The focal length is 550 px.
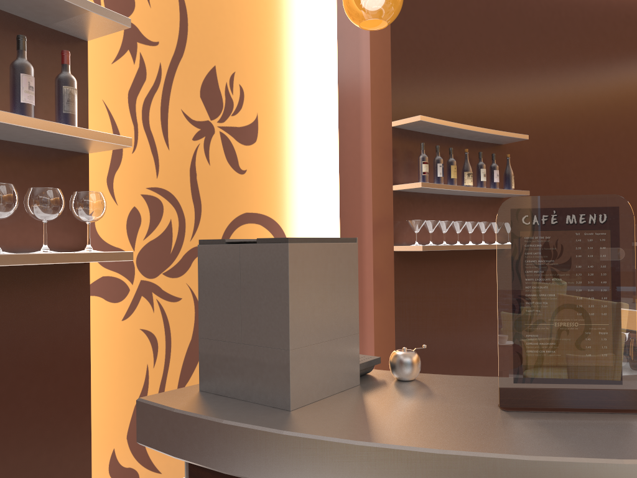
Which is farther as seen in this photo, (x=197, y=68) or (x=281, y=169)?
(x=281, y=169)

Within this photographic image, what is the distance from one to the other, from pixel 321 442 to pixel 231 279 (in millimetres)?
403

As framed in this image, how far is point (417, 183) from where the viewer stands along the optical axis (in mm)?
3682

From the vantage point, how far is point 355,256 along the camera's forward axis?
4.16 ft

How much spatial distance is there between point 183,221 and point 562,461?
291cm

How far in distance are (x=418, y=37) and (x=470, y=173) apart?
108cm

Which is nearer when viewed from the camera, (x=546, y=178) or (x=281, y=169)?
(x=281, y=169)

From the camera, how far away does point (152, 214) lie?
327 centimetres

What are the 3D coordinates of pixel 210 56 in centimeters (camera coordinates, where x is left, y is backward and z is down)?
(71, -362, -120)

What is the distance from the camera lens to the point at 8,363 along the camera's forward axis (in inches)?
74.2

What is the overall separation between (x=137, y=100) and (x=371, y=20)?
4.63ft

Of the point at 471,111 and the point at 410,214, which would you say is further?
the point at 471,111

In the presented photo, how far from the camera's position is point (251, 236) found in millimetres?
3856

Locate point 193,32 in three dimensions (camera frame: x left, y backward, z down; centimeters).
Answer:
(80, -352, -132)

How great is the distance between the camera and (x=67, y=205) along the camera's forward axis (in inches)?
82.5

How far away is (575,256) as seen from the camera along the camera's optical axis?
1069 mm

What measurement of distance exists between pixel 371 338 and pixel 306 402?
3856 millimetres

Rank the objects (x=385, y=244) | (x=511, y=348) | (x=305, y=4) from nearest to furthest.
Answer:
(x=511, y=348), (x=385, y=244), (x=305, y=4)

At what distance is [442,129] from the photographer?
3.95 metres

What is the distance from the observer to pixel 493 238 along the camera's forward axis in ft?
14.9

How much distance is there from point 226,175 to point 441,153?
5.40ft

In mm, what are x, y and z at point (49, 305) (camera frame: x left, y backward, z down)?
(987, -2025, 245)

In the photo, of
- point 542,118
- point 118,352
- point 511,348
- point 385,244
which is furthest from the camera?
point 542,118
